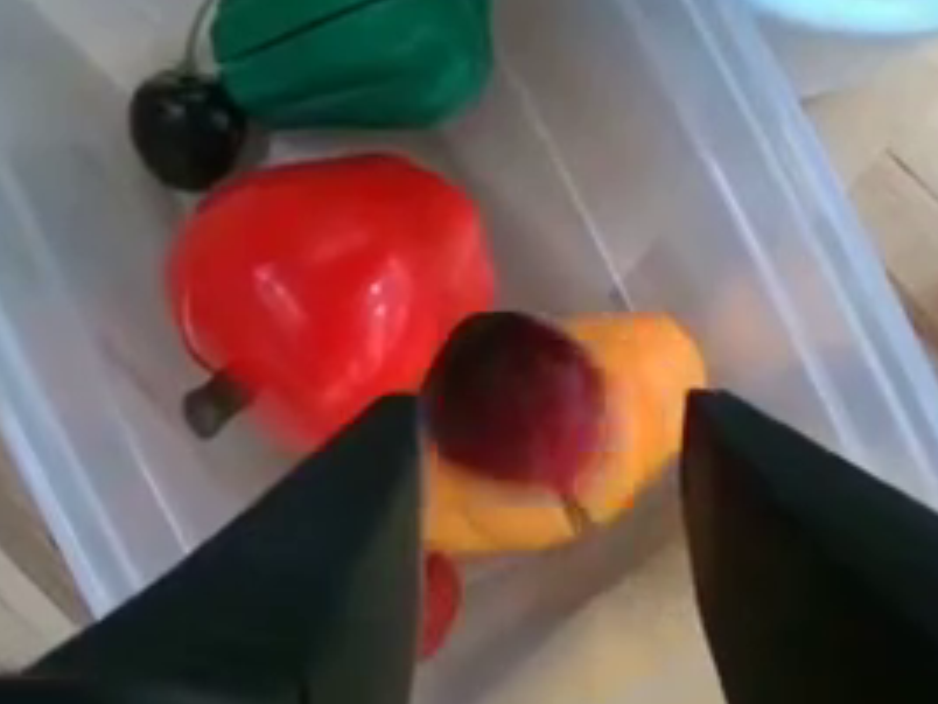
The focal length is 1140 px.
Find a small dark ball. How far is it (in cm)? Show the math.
Pixel: (183, 117)
Endpoints: (145, 160), (225, 97)
Size in the image = sqrt((225 - 145)^2 + (160 - 97)^2) = 102 px
Real size: about 2.1 cm
Distance from the camera = focal length * real size / size in the image = 1140 * 2.1 / 102 = 23.5 cm
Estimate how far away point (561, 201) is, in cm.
24.9
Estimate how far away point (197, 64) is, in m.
0.248
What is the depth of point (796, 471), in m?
0.086
